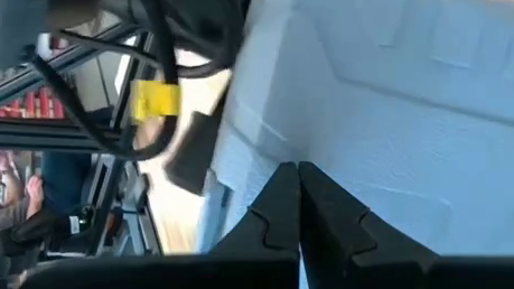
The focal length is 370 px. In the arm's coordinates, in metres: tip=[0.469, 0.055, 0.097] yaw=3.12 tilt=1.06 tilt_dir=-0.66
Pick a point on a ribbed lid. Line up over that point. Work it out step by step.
Ribbed lid: pixel (418, 111)
Going straight down, the gripper lands at: (357, 184)
Gap right in the picture ≈ 0.016 m
Gap up in the picture ≈ 0.023 m
Picture right, in the arm's axes = (cos(yaw), sin(yaw)) = (cos(3.12), sin(3.12)) = (-1.000, 0.022)
Picture up, in the arm's axes = (-sin(yaw), cos(yaw)) = (-0.022, -1.000)
Move = gap right · picture right + gap up · picture up = 0.016 · (-1.000, 0.022) + 0.023 · (-0.022, -1.000) = (-0.017, -0.023) m
Target = tip + move = (0.469, 0.055) + (-0.017, -0.023) = (0.452, 0.032) m
Distance to move = √((-0.017)² + (-0.023)²) = 0.029 m
Lined up before the move (within 0.02 m)? 0.029 ≥ 0.02, so no
